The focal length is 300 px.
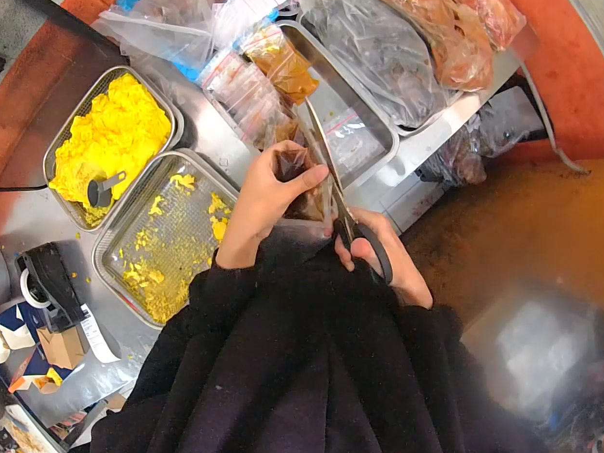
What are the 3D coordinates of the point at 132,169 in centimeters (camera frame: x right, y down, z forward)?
(-28.1, -9.2, 43.3)

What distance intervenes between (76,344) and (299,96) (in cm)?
77.5

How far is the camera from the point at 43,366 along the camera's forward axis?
485 mm

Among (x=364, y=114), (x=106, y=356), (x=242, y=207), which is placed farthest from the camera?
(x=106, y=356)

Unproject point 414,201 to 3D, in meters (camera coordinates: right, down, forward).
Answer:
(0.550, -0.112, 1.379)

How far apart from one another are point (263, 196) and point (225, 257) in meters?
0.072

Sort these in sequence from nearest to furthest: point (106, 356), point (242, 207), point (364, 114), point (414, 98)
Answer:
point (242, 207) < point (414, 98) < point (364, 114) < point (106, 356)

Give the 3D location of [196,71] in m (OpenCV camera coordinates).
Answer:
(-0.165, -0.247, 0.410)

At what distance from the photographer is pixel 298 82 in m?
0.474

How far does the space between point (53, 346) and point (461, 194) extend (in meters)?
1.560

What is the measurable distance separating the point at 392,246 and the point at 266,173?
14.7 cm

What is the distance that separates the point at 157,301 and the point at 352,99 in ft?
1.717

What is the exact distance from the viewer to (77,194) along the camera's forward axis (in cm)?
45.7

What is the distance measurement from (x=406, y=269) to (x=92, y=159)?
1.693 ft

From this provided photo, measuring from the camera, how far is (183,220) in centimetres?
51.5

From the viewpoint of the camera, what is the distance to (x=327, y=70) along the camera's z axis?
46.5 cm

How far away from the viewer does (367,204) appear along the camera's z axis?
1309 millimetres

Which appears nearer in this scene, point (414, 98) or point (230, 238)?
point (230, 238)

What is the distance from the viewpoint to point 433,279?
89.0cm

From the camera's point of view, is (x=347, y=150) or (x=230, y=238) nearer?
(x=230, y=238)

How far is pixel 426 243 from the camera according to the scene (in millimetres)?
1121

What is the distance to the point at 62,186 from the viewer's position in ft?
1.441

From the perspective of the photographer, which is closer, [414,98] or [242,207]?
[242,207]
